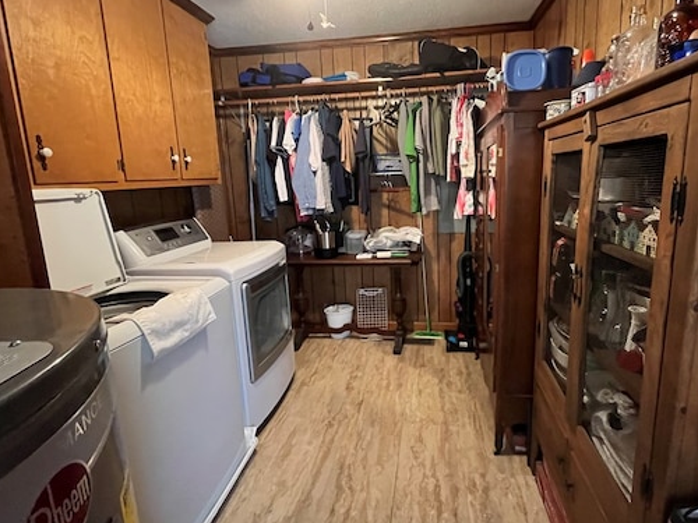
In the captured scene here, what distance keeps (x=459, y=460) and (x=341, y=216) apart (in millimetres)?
1933

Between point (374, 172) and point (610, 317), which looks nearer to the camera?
point (610, 317)

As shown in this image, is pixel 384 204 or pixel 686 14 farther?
pixel 384 204

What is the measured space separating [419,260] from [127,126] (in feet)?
6.33

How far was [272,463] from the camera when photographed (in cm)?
195

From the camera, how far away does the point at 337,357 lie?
9.54ft

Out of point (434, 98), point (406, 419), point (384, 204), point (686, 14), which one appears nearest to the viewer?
point (686, 14)

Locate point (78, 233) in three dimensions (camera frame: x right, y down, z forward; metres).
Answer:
(-1.12, -0.13, 1.71)

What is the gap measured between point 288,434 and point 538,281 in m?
1.52

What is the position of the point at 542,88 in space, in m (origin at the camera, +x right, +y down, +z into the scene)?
(0.80, -0.72, 1.42)

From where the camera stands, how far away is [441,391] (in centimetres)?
237

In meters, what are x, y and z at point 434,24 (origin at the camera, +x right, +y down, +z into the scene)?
(0.62, -1.70, 2.50)

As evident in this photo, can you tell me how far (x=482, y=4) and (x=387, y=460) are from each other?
2682mm

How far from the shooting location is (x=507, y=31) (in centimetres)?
251

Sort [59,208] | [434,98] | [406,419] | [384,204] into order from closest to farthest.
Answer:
[59,208], [406,419], [434,98], [384,204]

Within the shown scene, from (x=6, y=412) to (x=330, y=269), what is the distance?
9.32 feet

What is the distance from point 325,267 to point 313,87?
143 cm

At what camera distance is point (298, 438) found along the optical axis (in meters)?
2.09

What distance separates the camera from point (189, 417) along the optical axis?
1.50m

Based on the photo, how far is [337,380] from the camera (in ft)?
8.52

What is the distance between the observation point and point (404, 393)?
2.38m

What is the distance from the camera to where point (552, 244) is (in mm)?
1391

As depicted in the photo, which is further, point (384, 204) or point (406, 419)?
point (384, 204)
